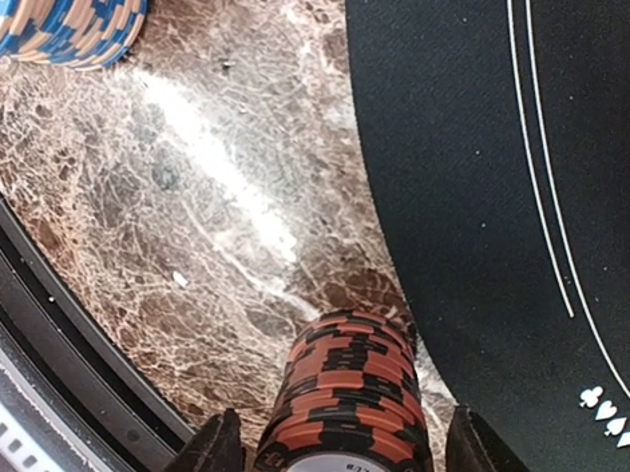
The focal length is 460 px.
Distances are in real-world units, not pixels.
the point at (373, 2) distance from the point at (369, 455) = 11.0 cm
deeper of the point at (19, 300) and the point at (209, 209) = the point at (19, 300)
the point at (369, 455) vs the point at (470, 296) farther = the point at (470, 296)
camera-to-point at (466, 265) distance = 12.6 cm
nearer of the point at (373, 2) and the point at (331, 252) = the point at (373, 2)
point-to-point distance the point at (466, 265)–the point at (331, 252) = 3.9 cm
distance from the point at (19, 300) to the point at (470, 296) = 16.7 cm
